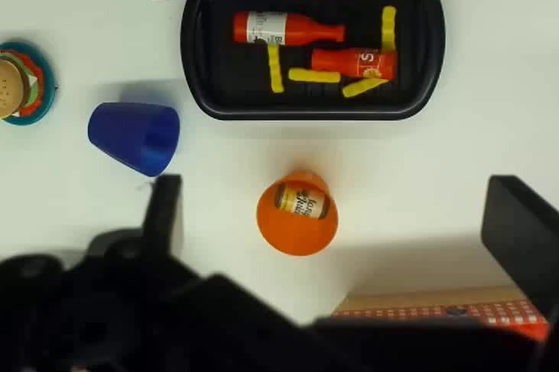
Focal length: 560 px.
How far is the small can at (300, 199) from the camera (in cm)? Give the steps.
Physical span ≈ 5.4 cm
Edges: (274, 193), (328, 206)
Apparent span = √((328 - 274)² + (206 - 193)²) = 56 px
Depth = focal length × physical span / apparent span = 560 × 5.4 / 56 = 54.0 cm
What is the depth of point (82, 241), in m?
0.70
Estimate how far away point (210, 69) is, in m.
0.60
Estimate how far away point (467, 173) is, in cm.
57.0
